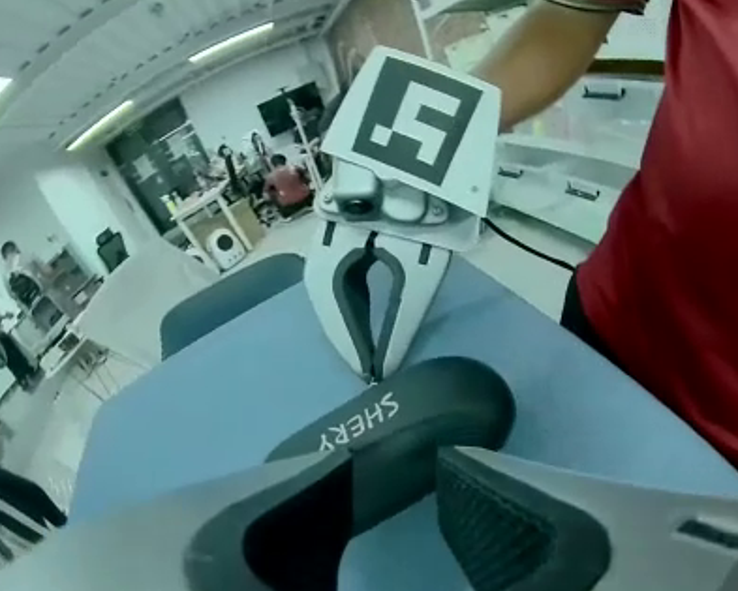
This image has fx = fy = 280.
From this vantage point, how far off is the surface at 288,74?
179.3 inches.
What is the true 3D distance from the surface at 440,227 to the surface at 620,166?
About 50.6 inches apart.
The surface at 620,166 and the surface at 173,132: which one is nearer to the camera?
That would be the surface at 620,166.
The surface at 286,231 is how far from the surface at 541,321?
Somewhere around 134.5 inches.
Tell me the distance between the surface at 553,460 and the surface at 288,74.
250.3 inches or so.
